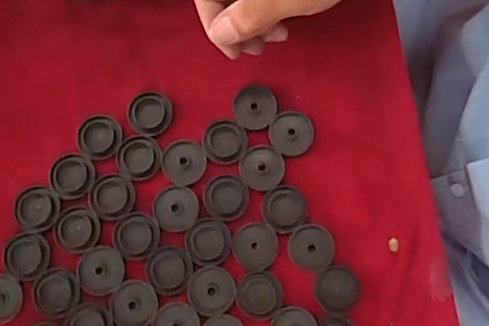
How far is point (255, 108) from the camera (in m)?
0.397
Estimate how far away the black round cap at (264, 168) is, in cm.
39.1
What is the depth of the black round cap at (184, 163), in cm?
39.0
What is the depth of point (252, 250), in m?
0.376
